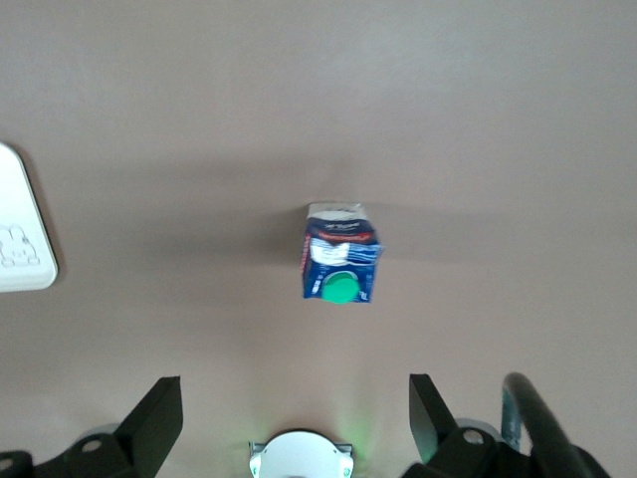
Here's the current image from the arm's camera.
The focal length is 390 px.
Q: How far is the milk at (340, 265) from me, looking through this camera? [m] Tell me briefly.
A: Looking through the camera, the milk at (340, 265) is about 0.348 m away.
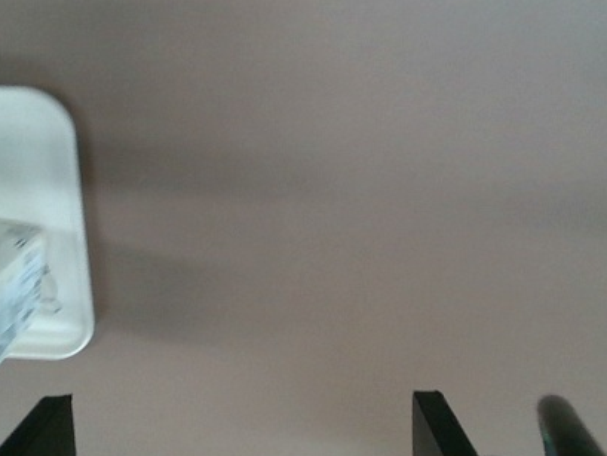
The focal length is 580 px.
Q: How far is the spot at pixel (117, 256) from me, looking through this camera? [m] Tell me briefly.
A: Looking through the camera, the spot at pixel (117, 256) is about 0.435 m away.
